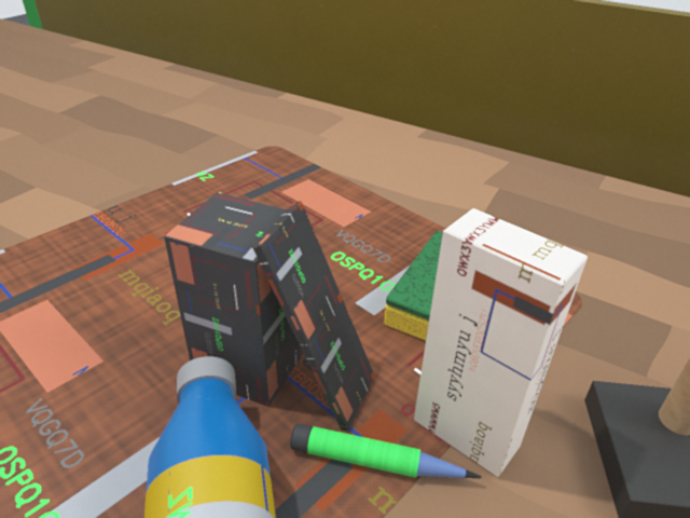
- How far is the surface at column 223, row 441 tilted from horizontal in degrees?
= 20
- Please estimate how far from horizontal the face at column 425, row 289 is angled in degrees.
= 0
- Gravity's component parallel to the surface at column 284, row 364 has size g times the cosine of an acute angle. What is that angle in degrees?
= 0
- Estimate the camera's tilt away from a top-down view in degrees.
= 53
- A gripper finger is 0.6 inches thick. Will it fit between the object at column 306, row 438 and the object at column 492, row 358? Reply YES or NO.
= NO
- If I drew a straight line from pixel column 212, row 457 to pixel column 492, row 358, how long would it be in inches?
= 5.0
